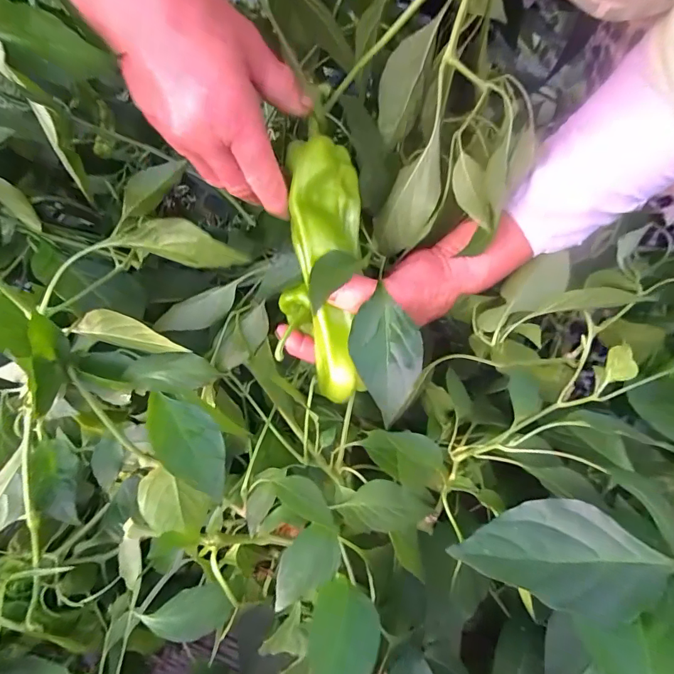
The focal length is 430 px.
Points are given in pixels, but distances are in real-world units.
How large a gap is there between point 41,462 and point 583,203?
0.41m

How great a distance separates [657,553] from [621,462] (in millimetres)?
152

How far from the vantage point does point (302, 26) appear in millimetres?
351

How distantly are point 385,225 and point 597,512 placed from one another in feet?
0.76

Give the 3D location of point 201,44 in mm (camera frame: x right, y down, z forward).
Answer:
(-70, -151, 224)

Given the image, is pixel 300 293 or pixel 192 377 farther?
pixel 300 293

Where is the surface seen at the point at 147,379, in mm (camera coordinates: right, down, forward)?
(-122, 28, 278)

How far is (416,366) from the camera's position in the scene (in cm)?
26.0

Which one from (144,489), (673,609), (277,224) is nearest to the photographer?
(673,609)

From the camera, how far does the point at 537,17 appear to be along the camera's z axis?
403 millimetres

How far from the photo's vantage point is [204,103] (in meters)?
0.23

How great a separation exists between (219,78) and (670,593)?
0.33 metres

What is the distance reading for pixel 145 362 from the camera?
11.30 inches

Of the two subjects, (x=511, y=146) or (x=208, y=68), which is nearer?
(x=208, y=68)

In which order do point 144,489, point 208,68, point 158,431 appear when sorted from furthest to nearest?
point 144,489
point 158,431
point 208,68

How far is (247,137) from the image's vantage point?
0.816 ft

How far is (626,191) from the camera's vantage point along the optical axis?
0.28 meters

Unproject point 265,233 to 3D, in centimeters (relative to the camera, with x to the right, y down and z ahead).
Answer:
(-6.4, -9.2, 38.8)

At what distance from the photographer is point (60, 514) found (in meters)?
0.31

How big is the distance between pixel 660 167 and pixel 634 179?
1.6 centimetres

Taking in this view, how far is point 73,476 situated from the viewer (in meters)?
0.32

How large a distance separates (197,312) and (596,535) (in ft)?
0.97
